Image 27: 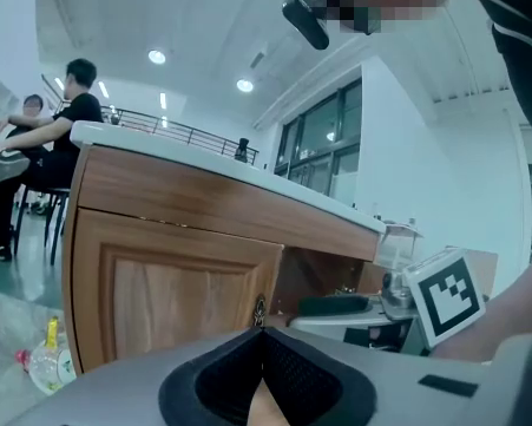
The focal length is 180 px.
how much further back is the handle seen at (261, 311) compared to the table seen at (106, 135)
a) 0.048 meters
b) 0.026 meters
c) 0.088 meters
c)
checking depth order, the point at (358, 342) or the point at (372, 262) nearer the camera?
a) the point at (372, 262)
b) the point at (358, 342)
b)
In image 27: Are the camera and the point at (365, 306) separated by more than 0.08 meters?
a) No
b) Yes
b)
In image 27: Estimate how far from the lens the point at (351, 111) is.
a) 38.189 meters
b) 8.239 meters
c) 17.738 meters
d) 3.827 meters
d)
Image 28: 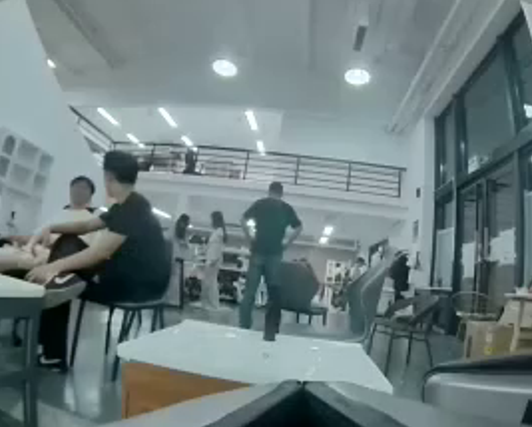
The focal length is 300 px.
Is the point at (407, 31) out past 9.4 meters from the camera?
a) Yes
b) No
b)
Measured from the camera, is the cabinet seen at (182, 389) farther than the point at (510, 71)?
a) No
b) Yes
a)
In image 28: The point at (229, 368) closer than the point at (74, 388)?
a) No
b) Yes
b)
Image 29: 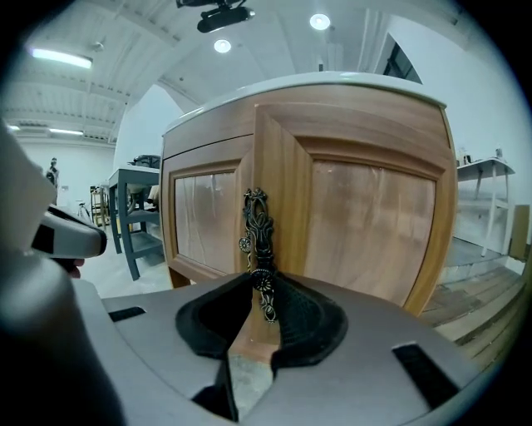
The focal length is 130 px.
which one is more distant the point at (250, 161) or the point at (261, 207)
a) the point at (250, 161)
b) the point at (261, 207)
a)
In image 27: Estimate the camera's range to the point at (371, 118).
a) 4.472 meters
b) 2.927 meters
b)
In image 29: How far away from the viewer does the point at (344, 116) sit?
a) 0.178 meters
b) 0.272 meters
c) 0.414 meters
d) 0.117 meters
d)
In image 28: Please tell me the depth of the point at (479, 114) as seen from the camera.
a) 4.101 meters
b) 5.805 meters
a)
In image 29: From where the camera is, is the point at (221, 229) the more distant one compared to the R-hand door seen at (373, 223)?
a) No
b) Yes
b)
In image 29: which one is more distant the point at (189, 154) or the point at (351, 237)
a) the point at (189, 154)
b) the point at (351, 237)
a)
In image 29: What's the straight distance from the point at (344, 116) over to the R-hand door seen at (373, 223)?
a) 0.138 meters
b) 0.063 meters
a)
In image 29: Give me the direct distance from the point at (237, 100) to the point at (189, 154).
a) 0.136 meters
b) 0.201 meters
a)
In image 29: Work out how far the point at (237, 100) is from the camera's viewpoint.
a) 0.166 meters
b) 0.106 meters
a)
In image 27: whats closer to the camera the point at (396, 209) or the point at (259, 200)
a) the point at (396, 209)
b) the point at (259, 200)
b)
